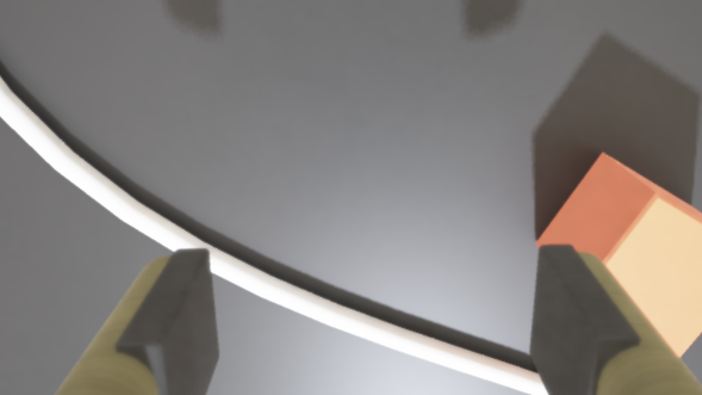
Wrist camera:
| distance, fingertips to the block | 0.073 metres |
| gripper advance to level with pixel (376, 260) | 0.057 metres |
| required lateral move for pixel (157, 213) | left |
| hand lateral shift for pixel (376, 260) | 0.002 metres to the right |
